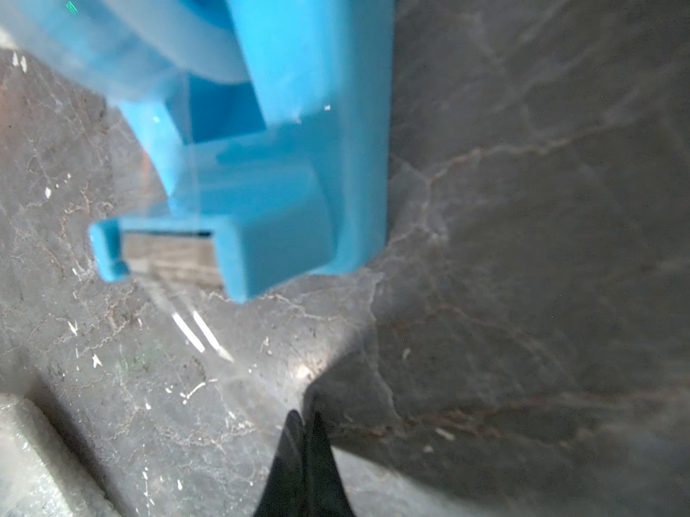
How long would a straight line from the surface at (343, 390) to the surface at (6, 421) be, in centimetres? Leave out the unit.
26.5

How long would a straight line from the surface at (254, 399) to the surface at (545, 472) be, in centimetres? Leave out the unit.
8.5

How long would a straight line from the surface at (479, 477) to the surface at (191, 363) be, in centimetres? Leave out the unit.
10.4

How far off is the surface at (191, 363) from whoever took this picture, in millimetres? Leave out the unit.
113

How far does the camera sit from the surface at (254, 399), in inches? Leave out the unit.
4.1

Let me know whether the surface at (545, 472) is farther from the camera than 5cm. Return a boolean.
true

